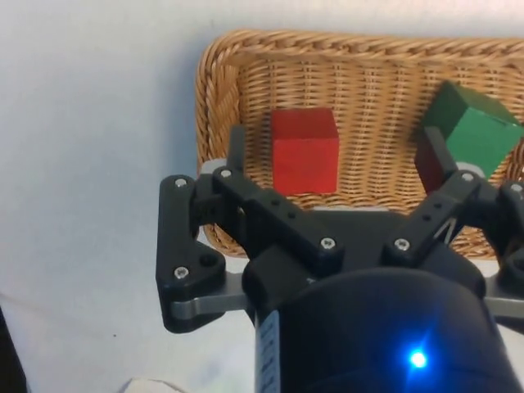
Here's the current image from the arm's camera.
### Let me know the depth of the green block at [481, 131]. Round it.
35 cm.

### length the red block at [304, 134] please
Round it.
7 cm.

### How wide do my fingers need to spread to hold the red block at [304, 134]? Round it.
5 cm.

